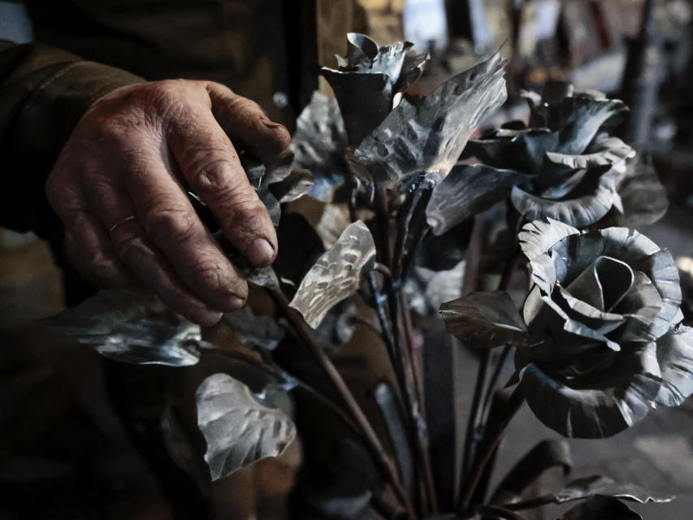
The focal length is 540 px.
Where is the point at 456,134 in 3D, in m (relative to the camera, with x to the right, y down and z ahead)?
(0.06, -0.06, 0.27)

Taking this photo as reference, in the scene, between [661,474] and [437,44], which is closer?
[661,474]

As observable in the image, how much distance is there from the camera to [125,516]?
2.22ft

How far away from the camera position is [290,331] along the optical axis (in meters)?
0.40

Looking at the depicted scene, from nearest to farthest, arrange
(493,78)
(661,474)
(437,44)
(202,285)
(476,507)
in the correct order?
(493,78), (202,285), (476,507), (661,474), (437,44)

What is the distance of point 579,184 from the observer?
1.06 feet

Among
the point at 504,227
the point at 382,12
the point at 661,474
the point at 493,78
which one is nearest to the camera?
the point at 493,78

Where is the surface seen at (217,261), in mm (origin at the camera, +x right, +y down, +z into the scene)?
(-74, 1, 306)

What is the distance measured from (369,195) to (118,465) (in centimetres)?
58

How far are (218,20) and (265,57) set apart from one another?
0.07m

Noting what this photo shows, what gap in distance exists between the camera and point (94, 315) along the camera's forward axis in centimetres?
32

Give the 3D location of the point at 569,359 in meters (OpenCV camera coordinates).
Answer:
(0.10, 0.05, 0.25)

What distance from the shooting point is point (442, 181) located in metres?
0.31

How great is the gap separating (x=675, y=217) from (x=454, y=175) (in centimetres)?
134

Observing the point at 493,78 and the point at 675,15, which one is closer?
the point at 493,78

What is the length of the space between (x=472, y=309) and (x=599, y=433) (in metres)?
0.08

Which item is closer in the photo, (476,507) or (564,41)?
(476,507)

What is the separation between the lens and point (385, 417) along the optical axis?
434 mm

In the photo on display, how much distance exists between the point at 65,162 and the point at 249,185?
0.15 m

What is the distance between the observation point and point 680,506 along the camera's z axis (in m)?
0.47

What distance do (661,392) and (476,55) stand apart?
132 cm

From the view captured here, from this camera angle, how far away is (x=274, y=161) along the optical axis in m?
0.33

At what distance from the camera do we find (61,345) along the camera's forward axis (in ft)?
2.73
